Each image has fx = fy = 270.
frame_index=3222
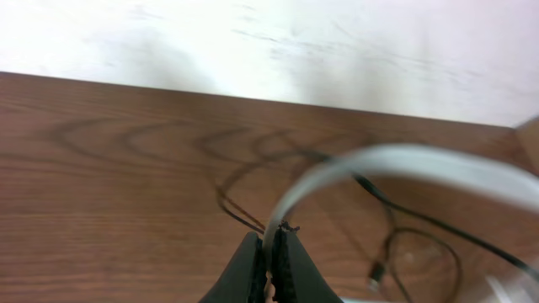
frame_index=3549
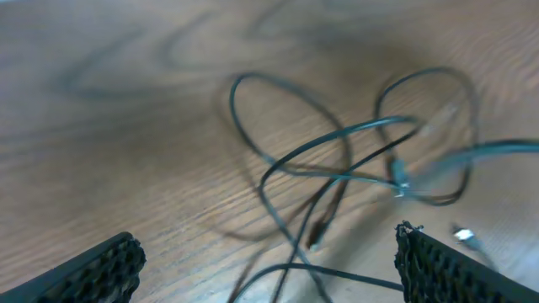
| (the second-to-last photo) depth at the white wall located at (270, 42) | 40.7 cm. |
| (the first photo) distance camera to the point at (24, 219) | 32.0 cm. |
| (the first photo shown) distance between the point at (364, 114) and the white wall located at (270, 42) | 29.8 cm. |
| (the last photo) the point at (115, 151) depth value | 23.2 cm. |
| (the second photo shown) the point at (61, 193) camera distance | 21.1 cm. |
